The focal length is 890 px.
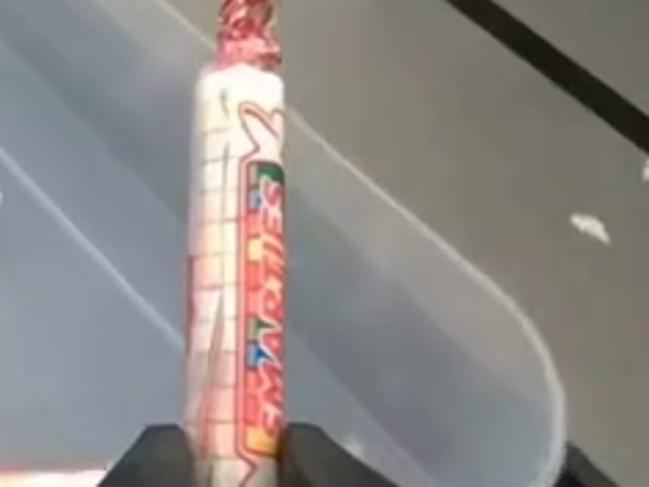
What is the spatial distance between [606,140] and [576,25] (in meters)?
0.265

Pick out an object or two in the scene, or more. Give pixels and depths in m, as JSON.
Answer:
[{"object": "pink-white stick", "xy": [234, 280], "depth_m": 0.106}]

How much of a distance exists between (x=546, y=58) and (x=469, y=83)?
0.170 meters

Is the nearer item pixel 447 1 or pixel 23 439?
pixel 23 439

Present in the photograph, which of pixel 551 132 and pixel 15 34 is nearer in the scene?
pixel 15 34

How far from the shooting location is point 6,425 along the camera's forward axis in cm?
18.3

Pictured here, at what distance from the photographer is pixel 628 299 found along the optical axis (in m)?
1.426

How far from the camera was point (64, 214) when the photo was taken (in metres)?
0.217

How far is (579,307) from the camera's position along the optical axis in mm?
1395

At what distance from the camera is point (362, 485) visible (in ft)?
0.294

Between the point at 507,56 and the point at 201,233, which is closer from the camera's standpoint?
the point at 201,233

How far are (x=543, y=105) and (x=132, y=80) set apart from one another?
1.494m

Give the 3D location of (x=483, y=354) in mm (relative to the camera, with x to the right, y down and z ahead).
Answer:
(23, 17, 141)

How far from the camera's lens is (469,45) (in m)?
1.665

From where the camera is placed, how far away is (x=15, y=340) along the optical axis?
19.6 centimetres

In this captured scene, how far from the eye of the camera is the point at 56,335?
0.200 meters

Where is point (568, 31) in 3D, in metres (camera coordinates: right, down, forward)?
(0.421, -0.375, 1.731)

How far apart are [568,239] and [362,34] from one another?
498 millimetres
